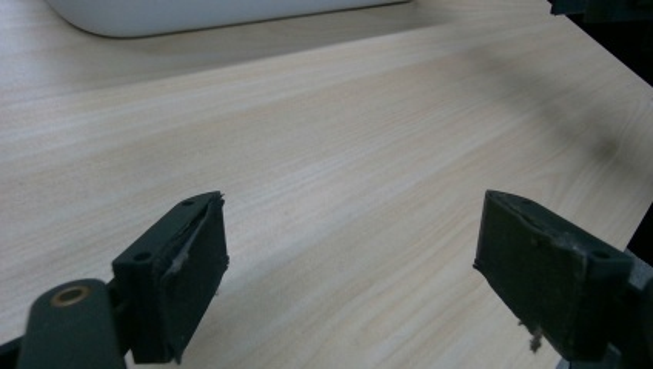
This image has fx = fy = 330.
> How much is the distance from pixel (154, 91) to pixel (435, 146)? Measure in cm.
Around 16.7 cm.
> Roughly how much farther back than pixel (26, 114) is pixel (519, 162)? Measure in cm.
Something like 10.6 cm.
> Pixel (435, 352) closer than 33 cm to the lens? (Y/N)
Y
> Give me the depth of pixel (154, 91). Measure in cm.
It's roughly 16.5 cm from the lens.
